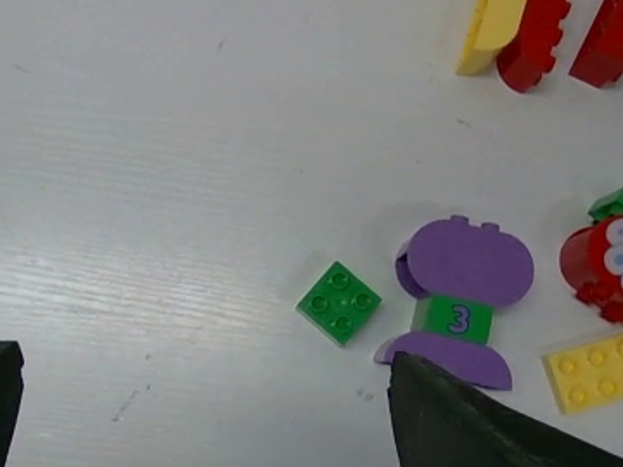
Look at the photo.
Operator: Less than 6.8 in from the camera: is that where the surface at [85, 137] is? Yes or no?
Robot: No.
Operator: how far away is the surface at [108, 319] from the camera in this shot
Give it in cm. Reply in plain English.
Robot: Measured from the camera, the surface at [108, 319] is 35.9 cm away.
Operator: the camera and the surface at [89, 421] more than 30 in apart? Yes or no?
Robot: No.
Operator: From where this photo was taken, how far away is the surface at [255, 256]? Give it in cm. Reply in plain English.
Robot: From where the picture was taken, the surface at [255, 256] is about 37.2 cm away.
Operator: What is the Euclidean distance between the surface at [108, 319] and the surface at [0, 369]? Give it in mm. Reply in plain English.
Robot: Measured point to point, the surface at [108, 319] and the surface at [0, 369] are 235 mm apart.
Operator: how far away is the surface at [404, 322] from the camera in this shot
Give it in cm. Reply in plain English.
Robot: The surface at [404, 322] is at a depth of 37.2 cm.
